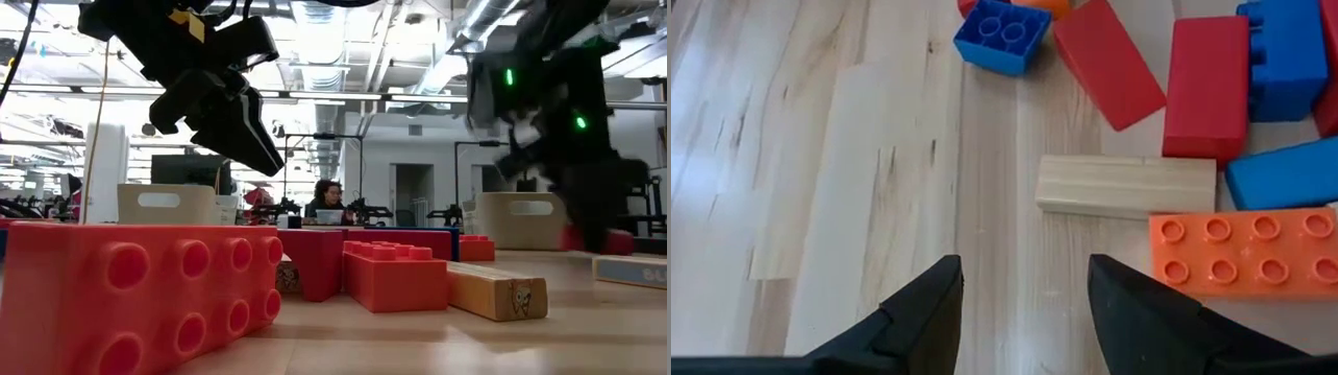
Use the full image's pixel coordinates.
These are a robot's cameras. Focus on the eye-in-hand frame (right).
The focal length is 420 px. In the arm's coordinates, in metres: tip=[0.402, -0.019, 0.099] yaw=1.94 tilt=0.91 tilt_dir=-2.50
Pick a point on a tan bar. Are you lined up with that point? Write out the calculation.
Tan bar: pixel (1123, 186)
Where the gripper would land if it went straight down: (1075, 337)
Error right in the picture ≈ 0.031 m
Error up in the picture ≈ 0.058 m
Picture right, in the arm's axes = (cos(yaw), sin(yaw)) = (cos(1.94), sin(1.94)) = (-0.361, 0.933)
Picture up, in the arm's axes = (-sin(yaw), cos(yaw)) = (-0.933, -0.361)
Move = error right × picture right + error up × picture up = 0.031 × (-0.361, 0.933) + 0.058 × (-0.933, -0.361) = (-0.065, 0.008) m
Goal = tip + move = (0.402, -0.019) + (-0.065, 0.008) = (0.337, -0.011) m
Length of the move = √((-0.065)² + 0.008²) = 0.065 m
Lined up (within 0.02 m)? 0.065 ≥ 0.02, so no
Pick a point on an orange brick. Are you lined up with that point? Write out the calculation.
Orange brick: pixel (1250, 251)
Where the gripper would land if it went straight down: (1075, 337)
Error right in the picture ≈ 0.069 m
Error up in the picture ≈ 0.021 m
Picture right, in the arm's axes = (cos(yaw), sin(yaw)) = (cos(1.94), sin(1.94)) = (-0.361, 0.933)
Picture up, in the arm's axes = (-sin(yaw), cos(yaw)) = (-0.933, -0.361)
Move = error right × picture right + error up × picture up = 0.069 × (-0.361, 0.933) + 0.021 × (-0.933, -0.361) = (-0.045, 0.057) m
Goal = tip + move = (0.402, -0.019) + (-0.045, 0.057) = (0.357, 0.038) m
Length of the move = √((-0.045)² + 0.057²) = 0.073 m
Lined up (within 0.02 m)? 0.073 ≥ 0.02, so no
